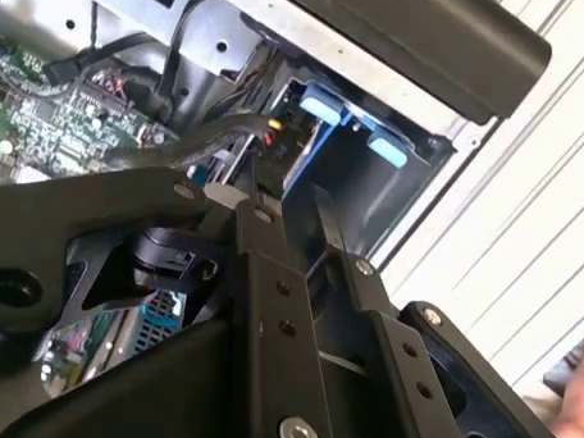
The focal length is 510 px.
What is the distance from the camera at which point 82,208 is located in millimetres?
85

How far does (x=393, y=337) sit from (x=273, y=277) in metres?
0.025

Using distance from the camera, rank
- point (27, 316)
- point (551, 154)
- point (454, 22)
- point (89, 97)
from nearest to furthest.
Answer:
point (27, 316) < point (454, 22) < point (89, 97) < point (551, 154)

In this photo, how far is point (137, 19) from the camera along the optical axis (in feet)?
0.755

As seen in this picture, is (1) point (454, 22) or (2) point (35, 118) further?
(2) point (35, 118)

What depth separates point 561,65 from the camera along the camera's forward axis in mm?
349

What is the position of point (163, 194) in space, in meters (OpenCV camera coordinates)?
(-0.026, -0.005, 0.102)

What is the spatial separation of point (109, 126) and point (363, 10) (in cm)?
21.6

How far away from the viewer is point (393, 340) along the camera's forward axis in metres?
0.093

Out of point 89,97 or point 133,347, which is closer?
point 133,347

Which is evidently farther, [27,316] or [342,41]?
[342,41]

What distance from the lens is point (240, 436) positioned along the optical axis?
64 mm

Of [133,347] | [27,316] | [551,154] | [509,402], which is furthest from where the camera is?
[551,154]

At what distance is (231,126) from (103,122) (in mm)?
172

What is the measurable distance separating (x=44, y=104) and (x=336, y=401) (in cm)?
30.9

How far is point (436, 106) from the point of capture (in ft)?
0.608

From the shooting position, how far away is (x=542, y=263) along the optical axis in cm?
41.7

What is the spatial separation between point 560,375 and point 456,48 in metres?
0.610

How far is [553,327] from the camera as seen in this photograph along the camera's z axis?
1.472 feet

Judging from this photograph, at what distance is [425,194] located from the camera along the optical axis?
0.203 m

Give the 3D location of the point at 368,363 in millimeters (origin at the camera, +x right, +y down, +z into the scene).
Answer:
(14, 26, 92)

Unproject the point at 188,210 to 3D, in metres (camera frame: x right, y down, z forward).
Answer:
(-0.021, -0.002, 0.102)

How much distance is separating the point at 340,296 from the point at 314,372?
0.037 m
